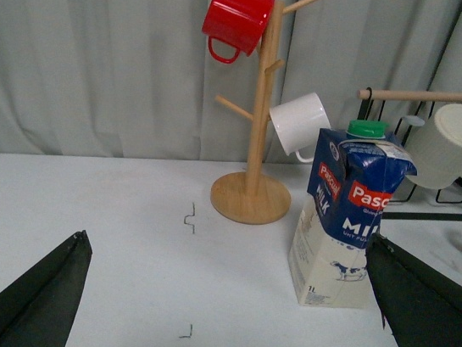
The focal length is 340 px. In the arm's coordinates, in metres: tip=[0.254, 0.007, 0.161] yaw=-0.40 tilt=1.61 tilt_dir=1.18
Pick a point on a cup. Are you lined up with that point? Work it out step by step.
Cup: at (238, 13)
Going straight down, the gripper lands: below the picture
Error right in the picture ≈ 0.041 m
Error up in the picture ≈ 0.324 m
Picture right, in the arm's axes = (cos(yaw), sin(yaw)) = (cos(-0.40), sin(-0.40)) = (0.921, -0.389)
Picture up, in the arm's axes = (-sin(yaw), cos(yaw)) = (0.389, 0.921)
Move = error right × picture right + error up × picture up = 0.041 × (0.921, -0.389) + 0.324 × (0.389, 0.921) = (0.164, 0.282) m
Target = tip + move = (0.254, 0.007) + (0.164, 0.282) = (0.418, 0.289) m
Length of the move = √(0.164² + 0.282²) = 0.326 m
Lined up (within 0.02 m)? 0.326 ≥ 0.02, so no
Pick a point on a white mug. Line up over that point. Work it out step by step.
White mug: at (434, 146)
Going straight down, the gripper lands: below the picture
Error right in the picture ≈ 0.305 m
Error up in the picture ≈ 0.308 m
Picture right, in the arm's axes = (cos(yaw), sin(yaw)) = (cos(-0.40), sin(-0.40)) = (0.921, -0.389)
Picture up, in the arm's axes = (-sin(yaw), cos(yaw)) = (0.389, 0.921)
Move = error right × picture right + error up × picture up = 0.305 × (0.921, -0.389) + 0.308 × (0.389, 0.921) = (0.401, 0.165) m
Target = tip + move = (0.254, 0.007) + (0.401, 0.165) = (0.655, 0.172) m
Length of the move = √(0.401² + 0.165²) = 0.434 m
Lined up already (within 0.02 m)? 0.434 ≥ 0.02, so no
